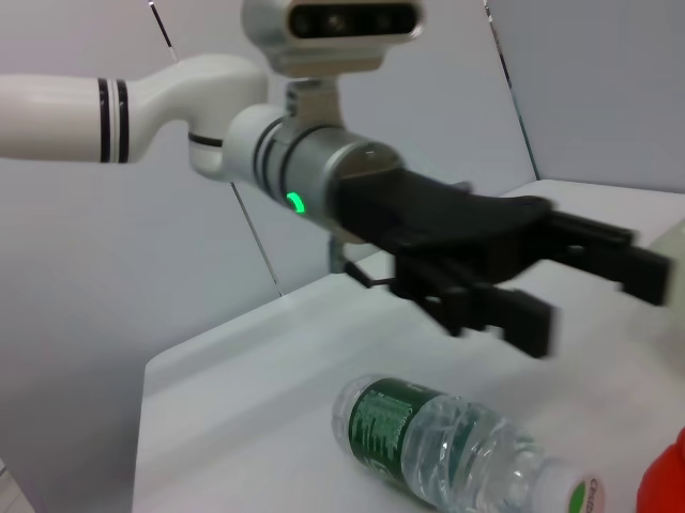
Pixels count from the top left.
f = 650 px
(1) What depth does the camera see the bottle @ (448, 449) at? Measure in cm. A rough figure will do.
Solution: About 33 cm
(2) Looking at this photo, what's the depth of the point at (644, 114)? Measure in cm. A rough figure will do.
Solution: About 68 cm
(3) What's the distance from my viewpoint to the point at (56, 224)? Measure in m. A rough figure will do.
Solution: About 0.78 m
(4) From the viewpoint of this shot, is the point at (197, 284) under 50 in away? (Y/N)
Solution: Y
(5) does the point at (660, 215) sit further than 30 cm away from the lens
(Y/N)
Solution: Y
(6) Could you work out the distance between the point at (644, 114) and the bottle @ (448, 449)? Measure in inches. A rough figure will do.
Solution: About 20 in
